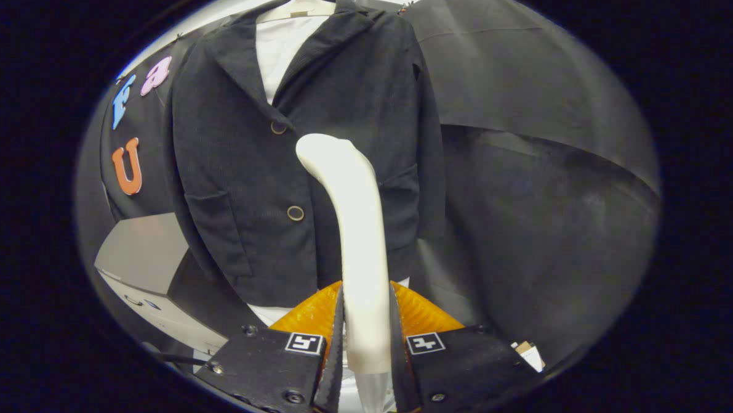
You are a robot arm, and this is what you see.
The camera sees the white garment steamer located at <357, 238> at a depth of 128 mm.
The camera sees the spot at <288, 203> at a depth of 243 mm.
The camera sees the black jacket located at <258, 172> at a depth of 217 mm.
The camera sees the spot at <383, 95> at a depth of 232 mm.
